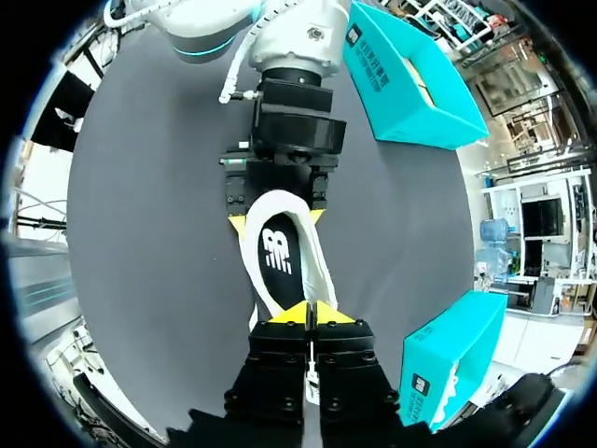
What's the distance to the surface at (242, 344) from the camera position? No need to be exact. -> 0.25 m from the camera.
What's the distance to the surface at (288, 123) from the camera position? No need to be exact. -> 0.13 m from the camera.
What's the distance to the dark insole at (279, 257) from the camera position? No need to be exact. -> 0.24 m from the camera.
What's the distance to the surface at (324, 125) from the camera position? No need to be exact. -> 0.13 m from the camera.
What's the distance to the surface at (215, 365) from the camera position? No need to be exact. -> 0.23 m from the camera.
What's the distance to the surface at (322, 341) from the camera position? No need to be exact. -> 0.08 m from the camera.
